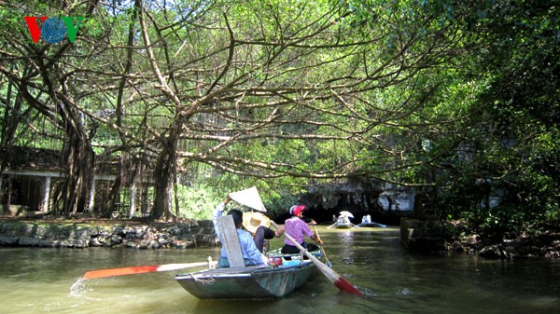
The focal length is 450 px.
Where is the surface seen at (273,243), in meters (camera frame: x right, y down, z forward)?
(-0.25, 3.15, 16.16)

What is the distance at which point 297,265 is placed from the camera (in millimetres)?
7031

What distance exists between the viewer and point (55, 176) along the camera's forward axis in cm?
1836

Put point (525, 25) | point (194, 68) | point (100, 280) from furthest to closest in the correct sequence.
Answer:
point (194, 68) > point (100, 280) > point (525, 25)

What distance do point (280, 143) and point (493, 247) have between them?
7.21m

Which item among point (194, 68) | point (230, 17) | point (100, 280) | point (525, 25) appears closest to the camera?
point (525, 25)

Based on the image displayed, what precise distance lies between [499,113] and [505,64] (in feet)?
3.04

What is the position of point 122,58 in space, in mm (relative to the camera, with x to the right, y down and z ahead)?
(-4236, -2665, 12000)

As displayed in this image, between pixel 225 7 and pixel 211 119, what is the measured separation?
573 centimetres

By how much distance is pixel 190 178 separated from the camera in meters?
17.6

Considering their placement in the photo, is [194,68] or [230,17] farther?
[194,68]

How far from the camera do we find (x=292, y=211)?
845 cm

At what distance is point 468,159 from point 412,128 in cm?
311

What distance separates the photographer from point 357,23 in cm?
730

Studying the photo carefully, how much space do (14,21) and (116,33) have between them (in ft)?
8.41

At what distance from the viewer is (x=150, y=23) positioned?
38.2 feet

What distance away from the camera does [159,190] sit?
1407 cm

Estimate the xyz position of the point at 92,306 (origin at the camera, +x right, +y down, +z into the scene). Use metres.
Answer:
(-2.57, 2.05, 6.13)

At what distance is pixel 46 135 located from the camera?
14742 mm

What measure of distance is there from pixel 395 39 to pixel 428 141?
597cm

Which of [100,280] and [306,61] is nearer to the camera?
[100,280]

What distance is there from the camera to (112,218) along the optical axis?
1527 centimetres

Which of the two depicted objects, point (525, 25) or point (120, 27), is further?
point (120, 27)
